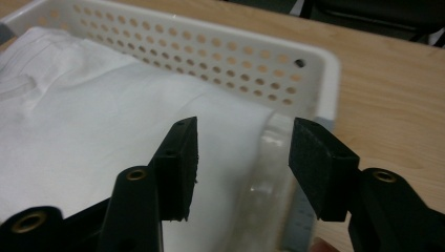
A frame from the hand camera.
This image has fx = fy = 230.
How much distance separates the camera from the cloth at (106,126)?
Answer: 0.167 m or so.
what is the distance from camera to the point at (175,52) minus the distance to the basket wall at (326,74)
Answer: Just about 0.072 m.
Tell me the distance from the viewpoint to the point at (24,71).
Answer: About 0.189 m.
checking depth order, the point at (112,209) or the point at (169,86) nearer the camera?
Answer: Looks like the point at (112,209).
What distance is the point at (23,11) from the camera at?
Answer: 0.217 m.
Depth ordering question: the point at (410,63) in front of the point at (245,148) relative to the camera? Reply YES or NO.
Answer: NO
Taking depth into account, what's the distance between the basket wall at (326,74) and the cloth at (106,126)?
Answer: approx 0.163 m
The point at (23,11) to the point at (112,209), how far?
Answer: Around 0.266 m, point to point.
